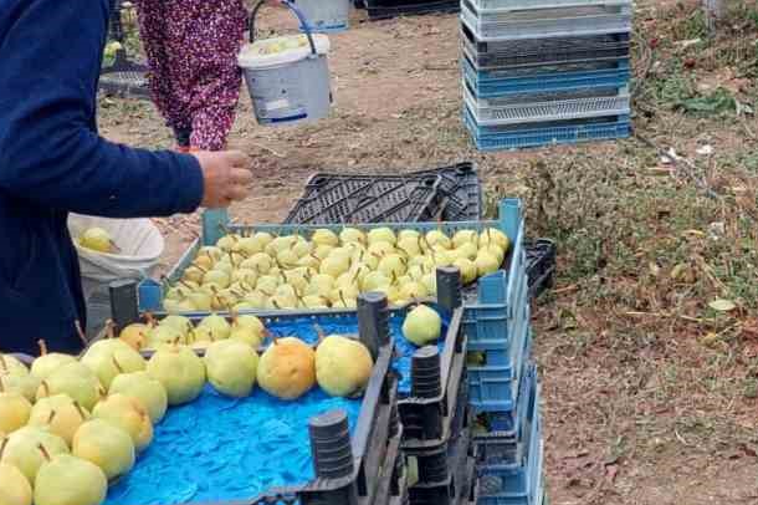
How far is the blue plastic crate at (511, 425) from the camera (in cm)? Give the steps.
Edges: (534, 364), (481, 466)
Physical span ~ 28.0 cm
Span in the image = sqrt((534 - 481)**2 + (466 - 364)**2) = 115 px
Focal length ~ 1380 px
Depth = focal length * physical span / span in the image = 1380 * 28.0 / 115 = 336.0 cm
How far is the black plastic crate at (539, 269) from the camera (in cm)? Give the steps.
Edges: (538, 238), (540, 300)
Physical span ~ 25.9 cm
Span in the image = sqrt((540 - 538)**2 + (300 - 238)**2) = 62 px
Depth = focal length * physical span / span in the image = 1380 * 25.9 / 62 = 576.5 cm
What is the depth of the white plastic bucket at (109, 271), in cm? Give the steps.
Edges: (97, 218), (97, 335)
Physical span ~ 32.1 cm
Span in the image = 335 - 218 = 117 px
Depth = focal length * physical span / span in the image = 1380 * 32.1 / 117 = 378.6 cm
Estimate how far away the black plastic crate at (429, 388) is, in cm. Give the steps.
Edges: (452, 314), (458, 438)
Physical span ~ 23.3 cm
Span in the image = sqrt((458 - 452)**2 + (438 - 314)**2) = 124 px
Depth = focal length * physical span / span in the image = 1380 * 23.3 / 124 = 259.3 cm
